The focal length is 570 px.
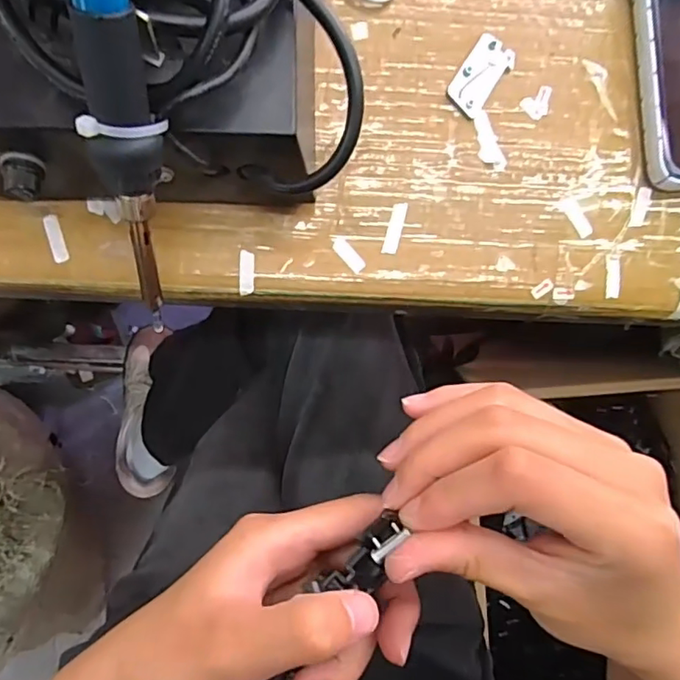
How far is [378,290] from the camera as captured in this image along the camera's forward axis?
0.257 metres

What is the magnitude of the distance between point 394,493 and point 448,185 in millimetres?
145

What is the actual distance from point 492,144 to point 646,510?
17.2 cm

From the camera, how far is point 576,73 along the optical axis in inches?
10.73

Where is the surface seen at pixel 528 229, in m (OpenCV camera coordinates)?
(0.085, -0.049, 0.265)

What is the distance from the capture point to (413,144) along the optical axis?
10.28 inches

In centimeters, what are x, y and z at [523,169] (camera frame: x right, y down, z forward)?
(8.2, -7.6, 26.6)

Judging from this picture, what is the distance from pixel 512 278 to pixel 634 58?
0.379ft

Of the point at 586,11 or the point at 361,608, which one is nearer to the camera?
the point at 361,608

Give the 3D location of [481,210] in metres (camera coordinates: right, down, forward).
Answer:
(0.063, -0.057, 0.262)

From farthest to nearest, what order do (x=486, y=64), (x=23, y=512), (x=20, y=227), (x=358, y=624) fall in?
(x=23, y=512) → (x=486, y=64) → (x=20, y=227) → (x=358, y=624)

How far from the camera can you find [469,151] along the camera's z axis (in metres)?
0.263

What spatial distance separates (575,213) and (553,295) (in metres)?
0.038

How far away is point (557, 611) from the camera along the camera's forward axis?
17.7 centimetres

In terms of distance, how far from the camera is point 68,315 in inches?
33.59

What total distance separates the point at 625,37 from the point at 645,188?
7.0cm

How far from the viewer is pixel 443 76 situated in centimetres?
26.5

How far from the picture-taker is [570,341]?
751 millimetres

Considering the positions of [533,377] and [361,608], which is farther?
[533,377]

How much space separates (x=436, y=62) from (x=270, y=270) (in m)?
0.120

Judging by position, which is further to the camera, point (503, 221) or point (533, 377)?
point (533, 377)

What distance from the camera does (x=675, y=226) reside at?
0.890ft

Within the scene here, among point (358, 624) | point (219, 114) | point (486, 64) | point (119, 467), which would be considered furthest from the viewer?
point (119, 467)
